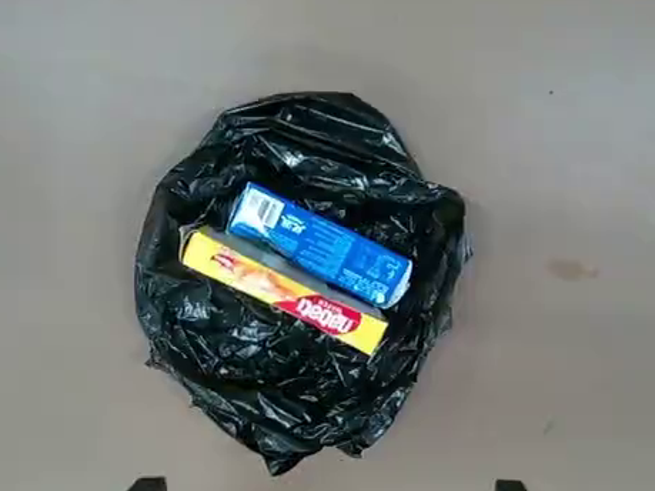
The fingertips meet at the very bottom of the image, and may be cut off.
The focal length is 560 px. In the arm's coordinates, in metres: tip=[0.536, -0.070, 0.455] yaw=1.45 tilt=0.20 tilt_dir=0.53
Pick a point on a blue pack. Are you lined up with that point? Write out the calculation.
Blue pack: pixel (318, 247)
Spot straight below the gripper: (311, 247)
Error right in the image ≈ 0.007 m
Error up in the image ≈ 0.000 m
Image right, in the arm's axes = (cos(yaw), sin(yaw)) = (cos(1.45), sin(1.45)) = (0.121, 0.993)
Image up, in the arm's axes = (-sin(yaw), cos(yaw)) = (-0.993, 0.121)
Move = error right × image right + error up × image up = 0.007 × (0.121, 0.993) + 0.000 × (-0.993, 0.121) = (0.001, 0.007) m
Target = tip + move = (0.536, -0.070) + (0.001, 0.007) = (0.537, -0.063) m
Distance to move = √(0.001² + 0.007²) = 0.007 m
Lined up (within 0.02 m)? 0.007 < 0.02, so yes
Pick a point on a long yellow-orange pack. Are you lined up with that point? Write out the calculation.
Long yellow-orange pack: pixel (283, 291)
Spot straight below the gripper: (311, 247)
Error right in the image ≈ -0.028 m
Error up in the image ≈ -0.035 m
Image right, in the arm's axes = (cos(yaw), sin(yaw)) = (cos(1.45), sin(1.45)) = (0.121, 0.993)
Image up, in the arm's axes = (-sin(yaw), cos(yaw)) = (-0.993, 0.121)
Move = error right × image right + error up × image up = -0.028 × (0.121, 0.993) + (-0.035) × (-0.993, 0.121) = (0.031, -0.032) m
Target = tip + move = (0.536, -0.070) + (0.031, -0.032) = (0.567, -0.102) m
Distance to move = √(0.031² + (-0.032)²) = 0.045 m
Lined up (within 0.02 m)? 0.045 ≥ 0.02, so no
